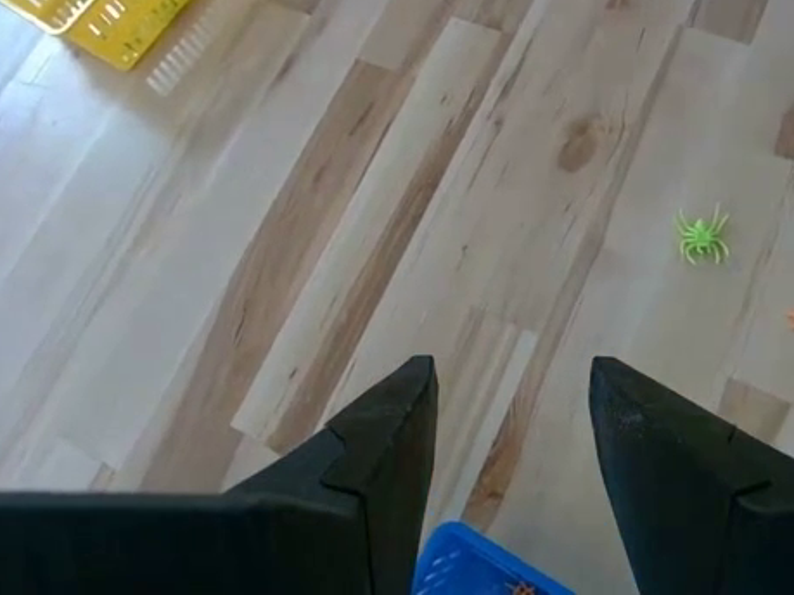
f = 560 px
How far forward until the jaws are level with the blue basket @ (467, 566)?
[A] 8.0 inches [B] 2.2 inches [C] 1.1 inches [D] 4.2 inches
D

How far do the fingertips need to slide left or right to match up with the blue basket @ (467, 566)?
0.4 inches left

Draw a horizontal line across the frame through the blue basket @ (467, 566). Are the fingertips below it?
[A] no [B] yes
A

